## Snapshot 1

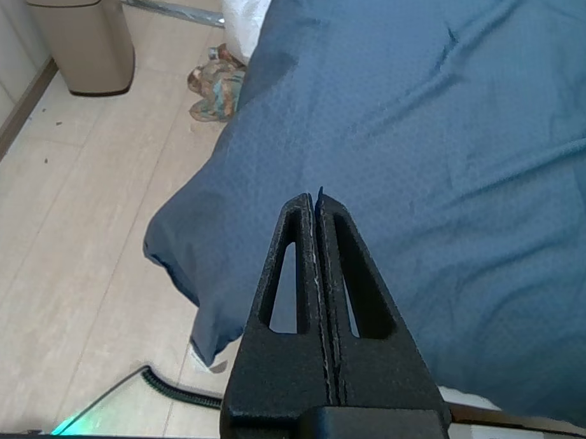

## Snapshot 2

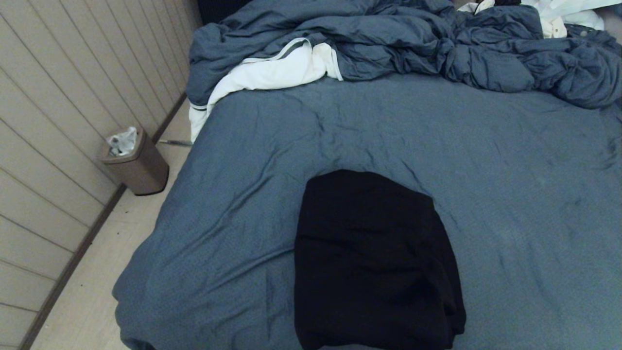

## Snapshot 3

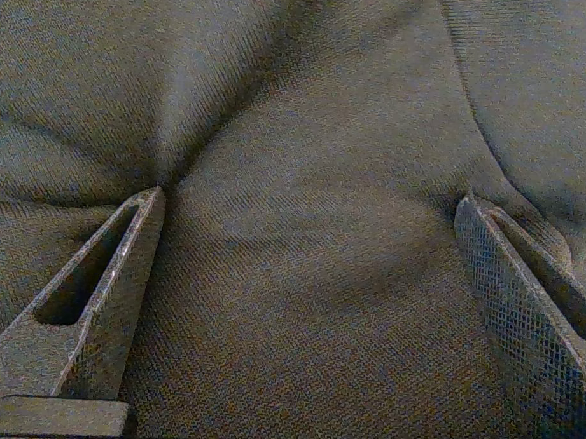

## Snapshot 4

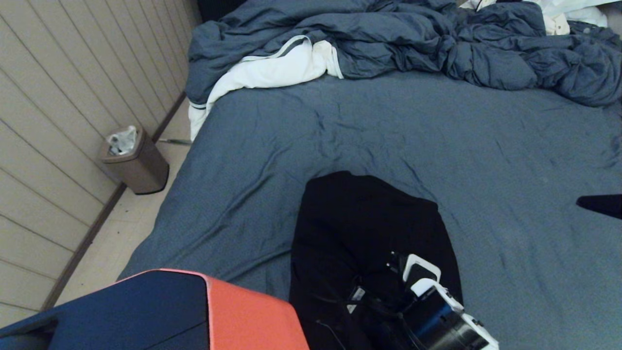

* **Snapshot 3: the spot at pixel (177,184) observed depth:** 5 inches.
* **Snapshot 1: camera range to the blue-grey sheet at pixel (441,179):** 14 inches.
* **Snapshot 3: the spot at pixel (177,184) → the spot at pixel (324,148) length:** 2 inches.
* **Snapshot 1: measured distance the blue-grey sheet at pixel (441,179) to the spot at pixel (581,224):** 5 inches.
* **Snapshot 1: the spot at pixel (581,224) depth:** 14 inches.
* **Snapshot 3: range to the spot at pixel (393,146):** 5 inches.
